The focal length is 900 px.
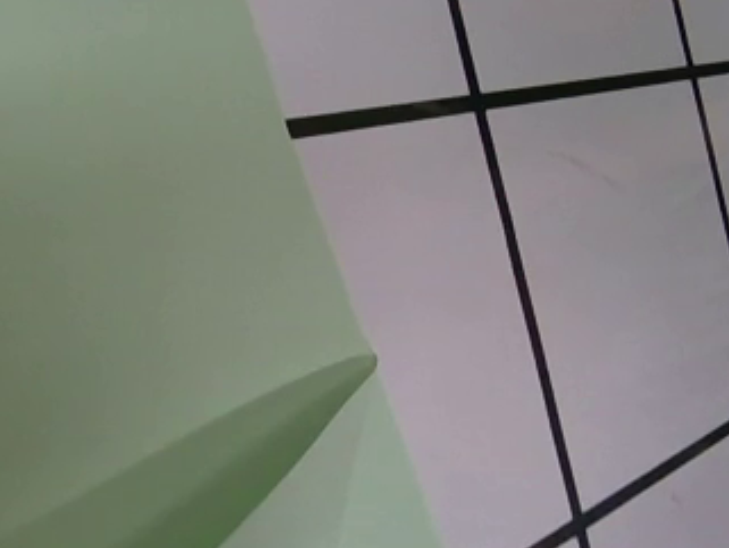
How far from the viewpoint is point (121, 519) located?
13.6 cm

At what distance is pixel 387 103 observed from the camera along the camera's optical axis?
192 millimetres

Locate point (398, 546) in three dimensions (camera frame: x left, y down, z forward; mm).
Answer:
(-6, 53, 176)

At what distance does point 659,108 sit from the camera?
266 mm

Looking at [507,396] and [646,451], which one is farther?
[646,451]

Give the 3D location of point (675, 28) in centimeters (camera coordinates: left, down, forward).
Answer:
(-8.8, -7.0, 27.9)

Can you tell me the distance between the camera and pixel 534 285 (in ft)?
0.710

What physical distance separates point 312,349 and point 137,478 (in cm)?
4.4

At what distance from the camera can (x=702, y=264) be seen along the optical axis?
0.270 meters

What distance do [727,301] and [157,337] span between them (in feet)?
0.625

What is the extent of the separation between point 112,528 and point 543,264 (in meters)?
0.124

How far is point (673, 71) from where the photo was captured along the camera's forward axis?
10.80 inches

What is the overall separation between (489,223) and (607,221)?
4.6 centimetres

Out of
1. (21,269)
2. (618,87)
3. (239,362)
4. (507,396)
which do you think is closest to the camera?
(21,269)

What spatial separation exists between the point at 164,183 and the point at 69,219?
0.019 m

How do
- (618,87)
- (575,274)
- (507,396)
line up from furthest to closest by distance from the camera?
1. (618,87)
2. (575,274)
3. (507,396)

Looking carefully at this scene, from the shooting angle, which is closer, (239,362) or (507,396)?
(239,362)

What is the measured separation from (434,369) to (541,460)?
0.039 metres

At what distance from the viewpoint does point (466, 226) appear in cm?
20.3

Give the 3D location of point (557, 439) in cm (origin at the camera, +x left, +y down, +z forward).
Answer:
(-4.4, 3.9, 21.4)

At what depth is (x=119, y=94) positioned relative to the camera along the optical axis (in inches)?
5.83

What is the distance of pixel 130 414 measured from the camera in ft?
0.461

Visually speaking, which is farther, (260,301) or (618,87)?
(618,87)
